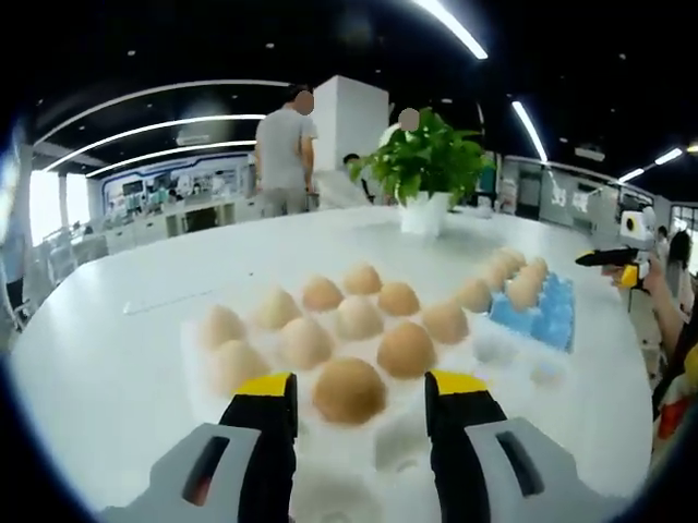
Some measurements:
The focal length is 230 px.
[request] Taking point x=444, y=389 as the closer one, how much farther is point x=548, y=275? I need it in cm. Answer in a sentence.
[reply] Point x=548, y=275 is farther by 18.9 centimeters.
[request] Taking point x=522, y=325 as the closer one, how much farther is point x=510, y=113? I need it in cm. Answer in a sentence.
[reply] Point x=510, y=113 is farther by 286.0 centimeters.
[request] Taking point x=476, y=270 as the closer one, how much farther is point x=199, y=180? I need it in cm. Answer in a sentence.
[reply] Point x=199, y=180 is farther by 401.6 centimeters.
[request] Where along the depth axis is point x=235, y=92, counting from the camera? I need it in cm. Tell me briefly.
[reply] Estimated at 262.0 centimeters.
